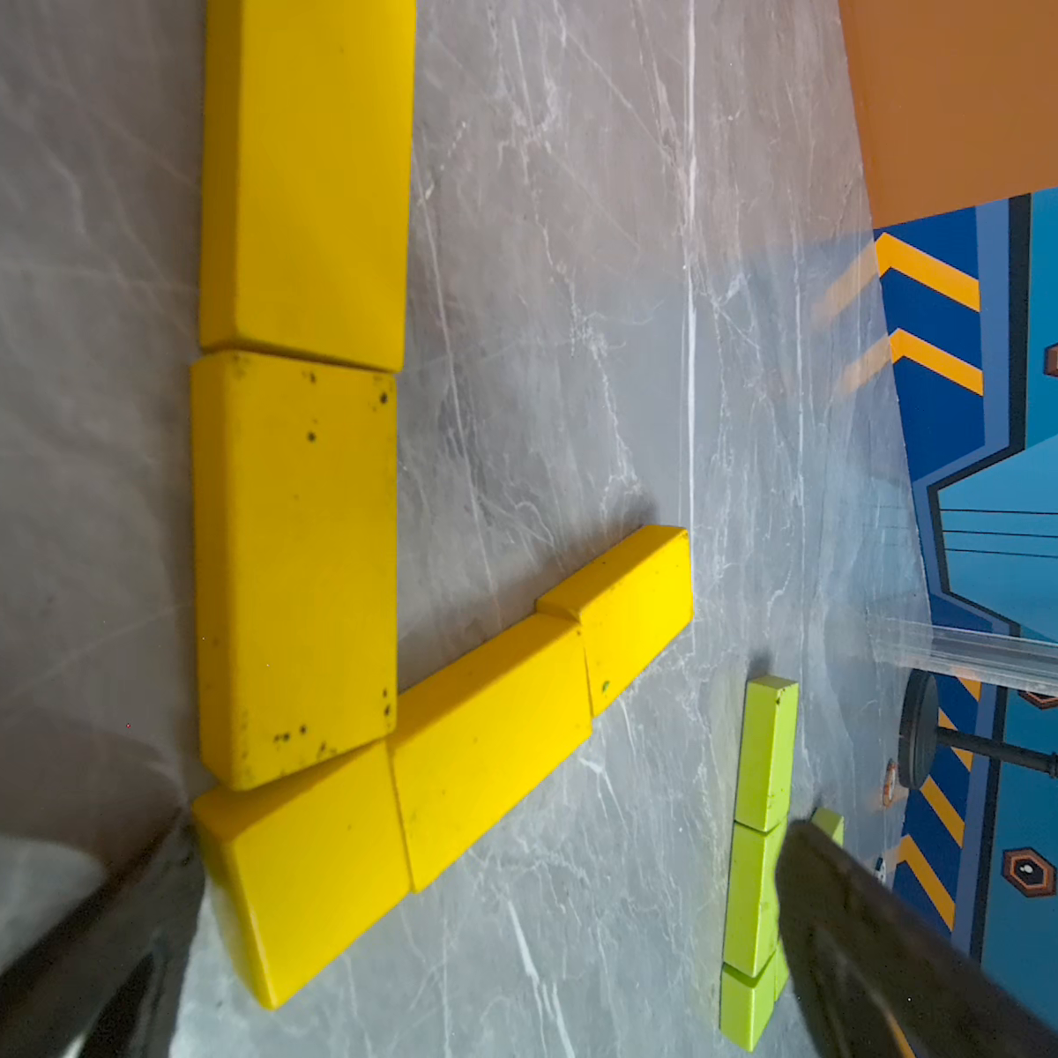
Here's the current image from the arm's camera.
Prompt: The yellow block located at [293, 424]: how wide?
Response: 0.030 meters

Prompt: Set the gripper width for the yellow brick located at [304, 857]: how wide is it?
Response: 0.031 meters

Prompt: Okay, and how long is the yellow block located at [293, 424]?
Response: 0.059 meters

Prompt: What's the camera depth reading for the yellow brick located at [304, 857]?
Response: 0.095 meters

